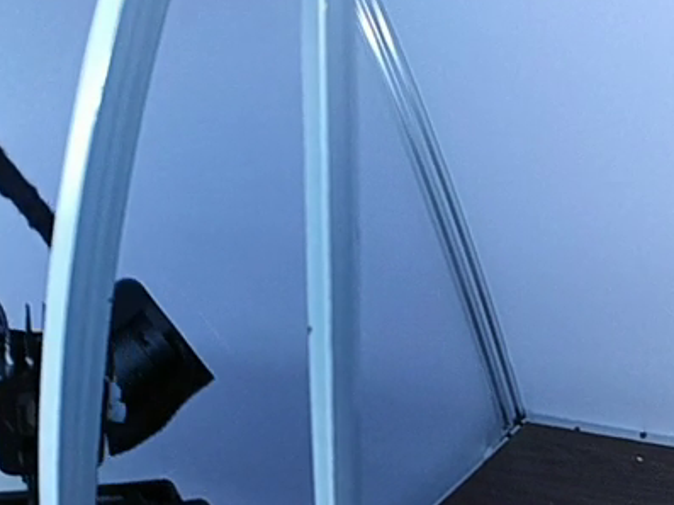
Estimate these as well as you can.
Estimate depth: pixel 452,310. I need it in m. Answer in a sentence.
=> The z-distance from the camera to pixel 452,310 is 0.775 m.
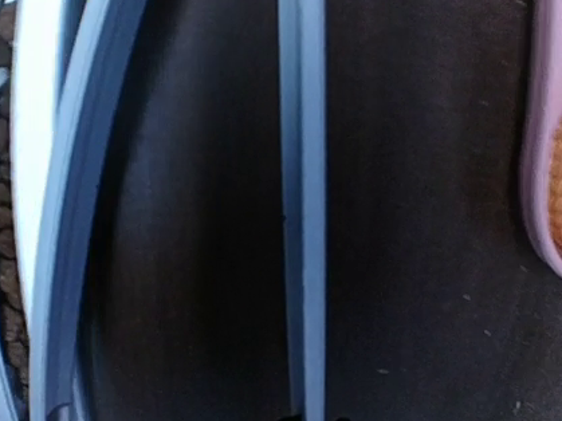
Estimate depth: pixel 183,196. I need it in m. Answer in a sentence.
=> The z-distance from the camera to pixel 183,196 is 0.089 m.
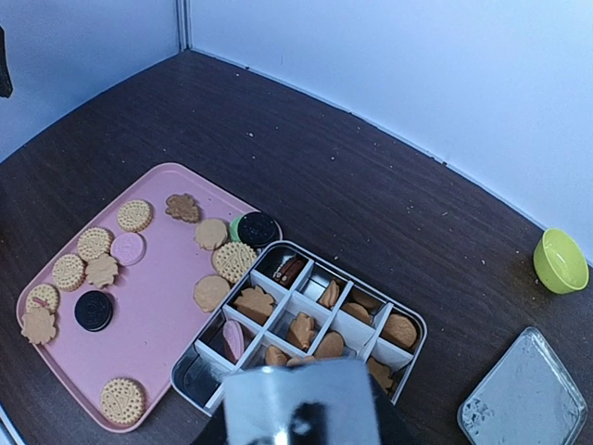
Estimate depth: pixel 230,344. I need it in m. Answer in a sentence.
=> The z-distance from the camera to pixel 230,344 is 0.266 m.
